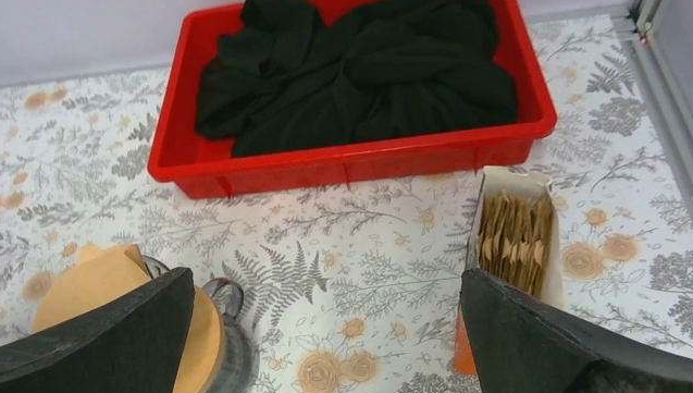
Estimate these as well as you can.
Depth-wise, which is further back, the point at [607, 72] or the point at [667, 283]?
Answer: The point at [607, 72], I'd say.
Tell me the distance from the viewpoint to the point at [51, 161].
Answer: It's 66.2 centimeters away.
If I'm looking through this camera, how far away is the point at [313, 380]?
Answer: 44.0 centimeters, roughly.
Quick check: how far is the point at [51, 161] from the point at [607, 72]?
Answer: I get 75.5 centimeters.
For the point at [553, 64] and the point at [53, 369], which is farther from the camera?
Answer: The point at [553, 64] is further away.
Determine the distance from the point at [53, 369] to the point at [313, 380].
Answer: Somewhere around 39.7 centimeters.
